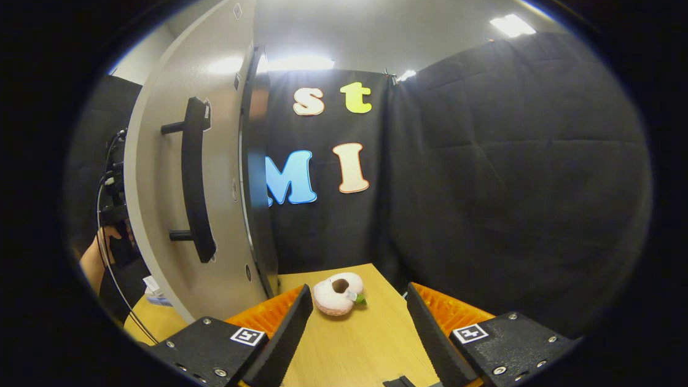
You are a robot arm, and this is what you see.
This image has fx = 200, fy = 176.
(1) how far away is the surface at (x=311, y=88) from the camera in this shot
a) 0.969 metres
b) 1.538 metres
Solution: a)
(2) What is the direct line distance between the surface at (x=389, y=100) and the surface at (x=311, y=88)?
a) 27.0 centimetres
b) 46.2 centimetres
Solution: b)
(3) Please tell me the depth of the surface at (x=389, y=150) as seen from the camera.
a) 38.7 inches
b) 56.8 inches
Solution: a)
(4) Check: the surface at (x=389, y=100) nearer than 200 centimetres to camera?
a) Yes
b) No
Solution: a)
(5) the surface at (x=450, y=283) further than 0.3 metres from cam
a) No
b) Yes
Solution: b)
